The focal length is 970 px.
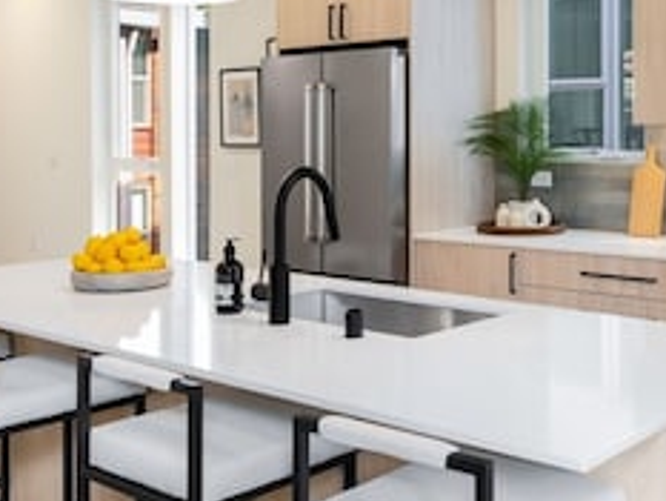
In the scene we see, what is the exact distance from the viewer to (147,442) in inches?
83.7

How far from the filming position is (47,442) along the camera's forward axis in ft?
9.96

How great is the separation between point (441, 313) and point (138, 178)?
5177mm

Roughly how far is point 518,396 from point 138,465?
823 mm

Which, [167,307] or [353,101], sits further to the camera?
[353,101]

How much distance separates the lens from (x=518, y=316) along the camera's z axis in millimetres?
2385

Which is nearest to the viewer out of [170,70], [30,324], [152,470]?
[152,470]

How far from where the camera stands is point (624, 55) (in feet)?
14.2

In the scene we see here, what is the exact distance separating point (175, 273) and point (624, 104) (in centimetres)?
223

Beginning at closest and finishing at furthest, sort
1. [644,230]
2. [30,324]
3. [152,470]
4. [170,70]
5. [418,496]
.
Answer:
1. [418,496]
2. [152,470]
3. [30,324]
4. [644,230]
5. [170,70]

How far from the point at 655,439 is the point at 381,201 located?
8.97ft

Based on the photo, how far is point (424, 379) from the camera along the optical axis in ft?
6.08

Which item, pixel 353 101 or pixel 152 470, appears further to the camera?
pixel 353 101

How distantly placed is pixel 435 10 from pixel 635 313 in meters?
1.70

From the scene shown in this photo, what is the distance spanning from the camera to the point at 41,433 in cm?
306

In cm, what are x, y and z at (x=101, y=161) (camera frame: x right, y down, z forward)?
(-166, -68, 752)

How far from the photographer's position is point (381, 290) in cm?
281

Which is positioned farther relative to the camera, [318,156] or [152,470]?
[318,156]

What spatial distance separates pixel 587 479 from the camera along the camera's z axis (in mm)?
1670

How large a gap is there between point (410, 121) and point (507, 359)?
2470 mm

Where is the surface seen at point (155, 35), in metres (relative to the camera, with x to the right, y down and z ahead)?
(-1.27, -1.59, 7.35)

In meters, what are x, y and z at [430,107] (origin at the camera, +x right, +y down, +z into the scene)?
(0.45, -0.65, 4.36)

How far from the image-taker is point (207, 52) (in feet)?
22.2
